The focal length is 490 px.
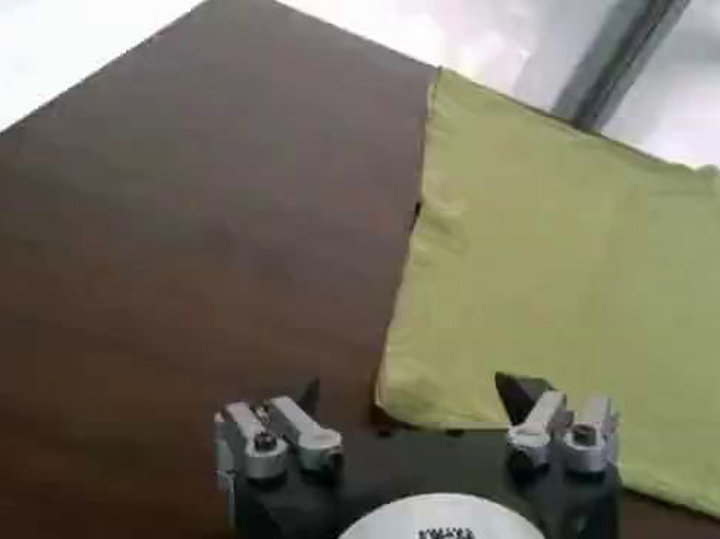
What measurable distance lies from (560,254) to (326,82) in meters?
0.255

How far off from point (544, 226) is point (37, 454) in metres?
0.362

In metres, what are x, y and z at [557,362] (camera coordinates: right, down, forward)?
(0.128, 0.060, 0.305)

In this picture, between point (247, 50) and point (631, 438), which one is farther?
point (247, 50)

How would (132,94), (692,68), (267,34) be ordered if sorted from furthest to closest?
(692,68) > (267,34) > (132,94)

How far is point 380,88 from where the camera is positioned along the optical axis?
0.464 metres

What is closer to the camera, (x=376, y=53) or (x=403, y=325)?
(x=403, y=325)

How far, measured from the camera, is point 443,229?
36.0 centimetres

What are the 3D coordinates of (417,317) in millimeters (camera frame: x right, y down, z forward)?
(36, 29, 297)

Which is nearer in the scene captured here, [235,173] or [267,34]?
[235,173]

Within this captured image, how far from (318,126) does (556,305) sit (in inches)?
9.02

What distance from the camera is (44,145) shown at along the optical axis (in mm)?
298

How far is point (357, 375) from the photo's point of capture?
0.840 feet

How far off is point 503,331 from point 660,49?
2.098 feet

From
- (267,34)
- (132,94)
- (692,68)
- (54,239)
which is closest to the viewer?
(54,239)

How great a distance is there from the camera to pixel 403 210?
358 mm

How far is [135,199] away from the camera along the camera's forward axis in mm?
287

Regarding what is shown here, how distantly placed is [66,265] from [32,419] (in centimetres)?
7.9

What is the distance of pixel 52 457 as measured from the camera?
19.2cm

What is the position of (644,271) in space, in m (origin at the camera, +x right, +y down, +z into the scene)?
(0.242, 0.002, 0.395)

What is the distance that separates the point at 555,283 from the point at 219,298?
0.240 meters

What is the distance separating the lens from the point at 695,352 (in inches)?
13.77

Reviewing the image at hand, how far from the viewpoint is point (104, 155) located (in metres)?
0.304
